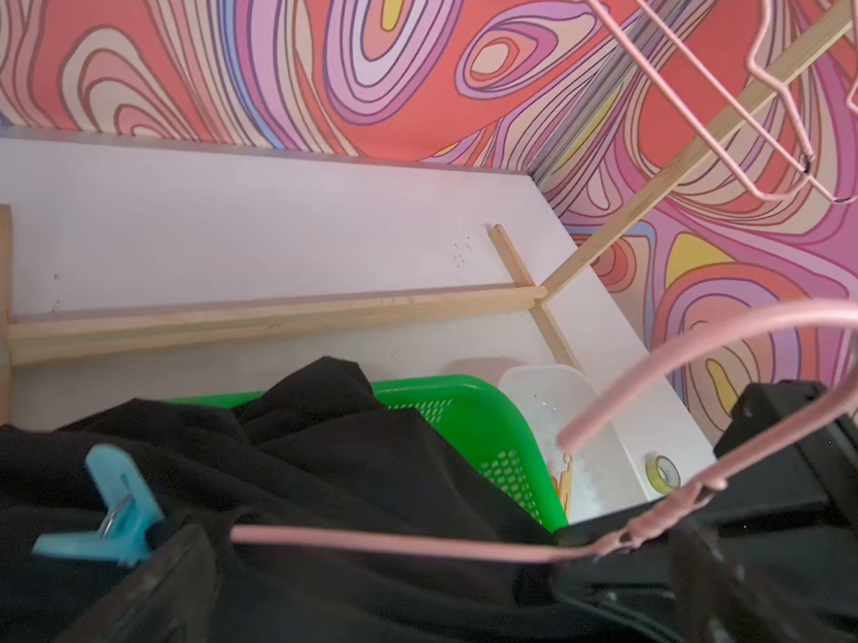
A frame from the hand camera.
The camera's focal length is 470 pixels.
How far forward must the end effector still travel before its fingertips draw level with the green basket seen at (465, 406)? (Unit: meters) 0.289
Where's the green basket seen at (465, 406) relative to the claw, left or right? right
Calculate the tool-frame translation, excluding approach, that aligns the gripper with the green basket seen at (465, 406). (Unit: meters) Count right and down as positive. [0.026, 0.208]
